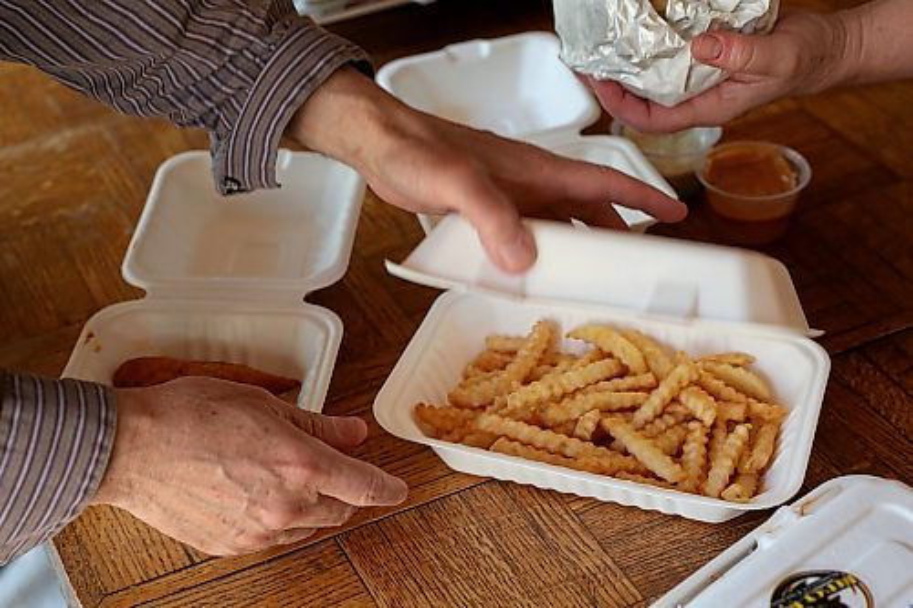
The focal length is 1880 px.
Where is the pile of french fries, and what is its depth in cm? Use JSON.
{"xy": [616, 409], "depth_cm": 98.2}
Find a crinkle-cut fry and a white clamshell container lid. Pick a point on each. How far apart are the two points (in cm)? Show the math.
Crinkle-cut fry: pixel (556, 442), depth ≈ 96.0 cm
White clamshell container lid: pixel (618, 274), depth ≈ 95.9 cm
Difference in the image plane ≈ 9.1 cm
Depth difference = 96.0 - 95.9 = 0.1 cm
Straight-line distance = √(difference in the image plane² + depth difference²) = √(9.1² + 0.1²) = 9.1 cm
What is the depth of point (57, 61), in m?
1.03
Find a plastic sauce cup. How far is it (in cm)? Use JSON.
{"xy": [753, 188], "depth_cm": 116.8}
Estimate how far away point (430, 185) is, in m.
0.98
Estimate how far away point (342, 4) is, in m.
1.40
